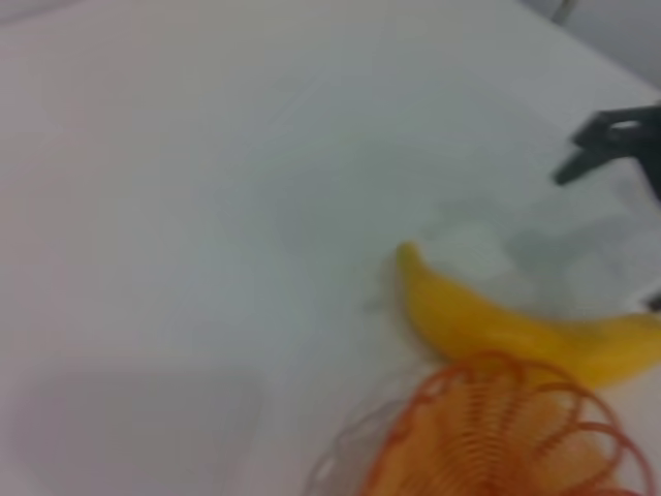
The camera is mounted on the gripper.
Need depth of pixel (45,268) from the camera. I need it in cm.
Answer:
30.7cm
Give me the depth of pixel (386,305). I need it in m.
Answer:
0.362m
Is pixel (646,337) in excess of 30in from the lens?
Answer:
no
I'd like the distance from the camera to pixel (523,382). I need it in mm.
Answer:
305mm
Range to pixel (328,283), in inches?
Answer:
14.1in
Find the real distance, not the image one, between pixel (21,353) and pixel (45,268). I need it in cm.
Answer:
4.8cm
